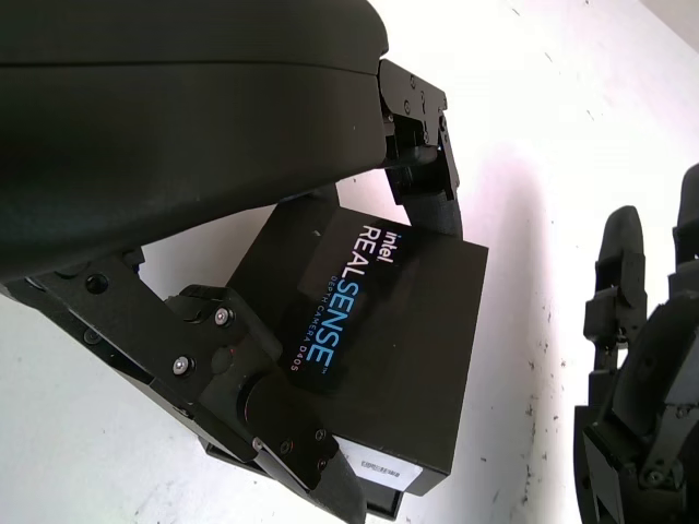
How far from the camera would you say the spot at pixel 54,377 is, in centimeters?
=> 18.1 cm
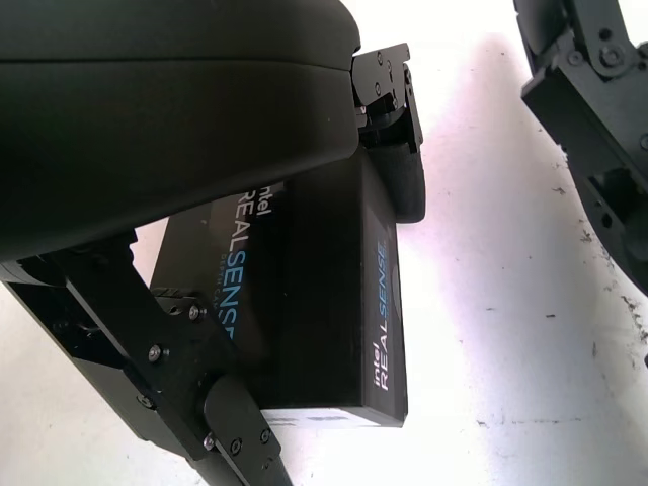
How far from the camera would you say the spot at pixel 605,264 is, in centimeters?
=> 19.9 cm
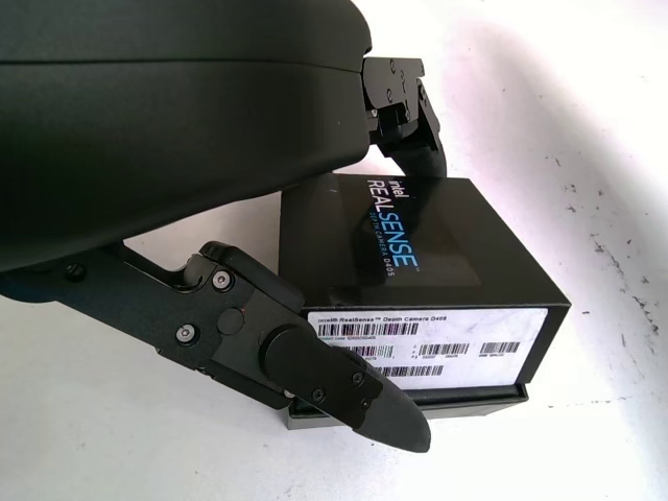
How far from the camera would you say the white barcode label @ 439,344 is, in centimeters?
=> 13.3 cm
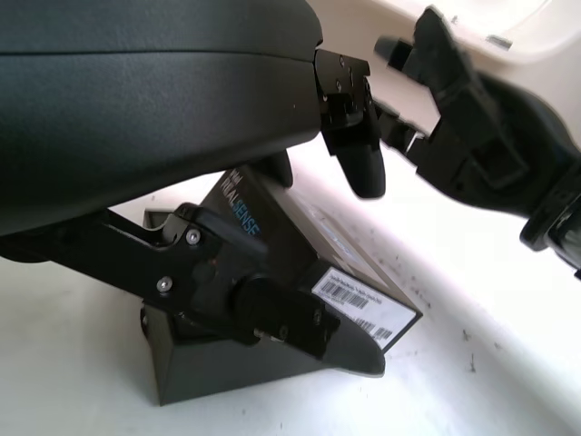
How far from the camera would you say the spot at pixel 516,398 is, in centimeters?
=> 20.6 cm
